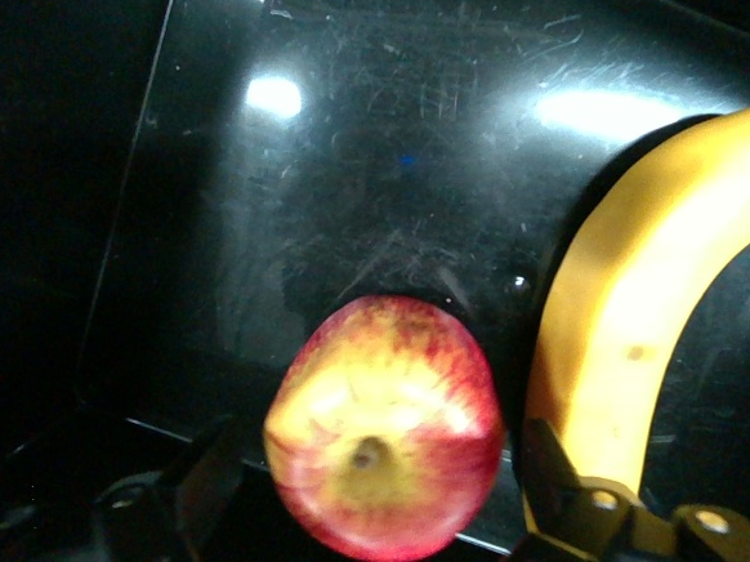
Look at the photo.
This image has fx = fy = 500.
Q1. If the banana is tapped gently on its right side as the camera sees it, so it shifts a bit, are the apple and the banana further apart or closer together afterwards?
[A] further apart
[B] closer together
A1. B

Q2. Turning the camera which way, right or left, would succeed in moving the banana toward the centre of the frame?
[A] left
[B] right
A2. B

